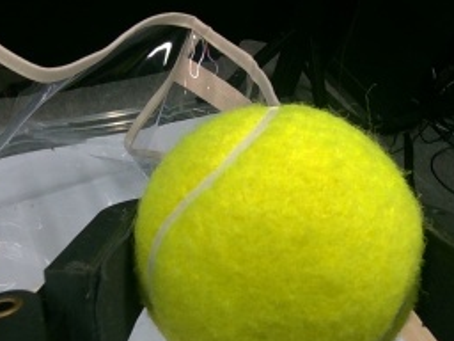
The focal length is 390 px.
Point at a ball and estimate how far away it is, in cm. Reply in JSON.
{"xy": [281, 247], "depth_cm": 6.7}
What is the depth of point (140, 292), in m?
0.084
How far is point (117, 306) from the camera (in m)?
0.075
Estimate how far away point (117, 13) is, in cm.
110.3
